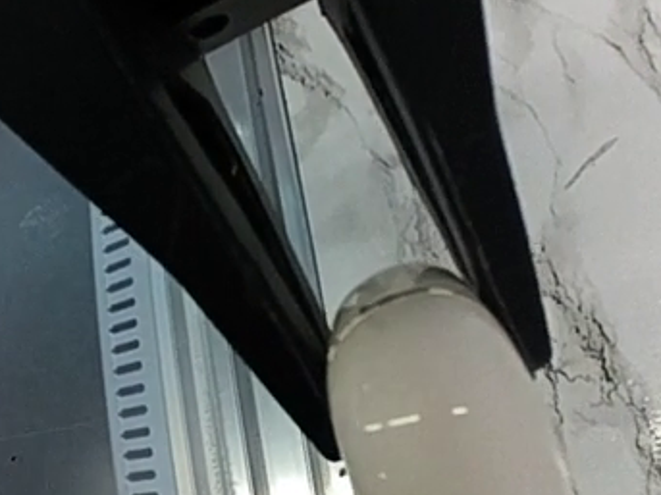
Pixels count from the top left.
the depth at pixel (x=212, y=12)? Answer: 4.3 inches.
How far into the scene is pixel (x=27, y=12), counting from the camera? Answer: 2.5 inches.
Pixel (x=301, y=76) and pixel (x=2, y=303): how much farther off is the second one? Answer: 2.4 inches.
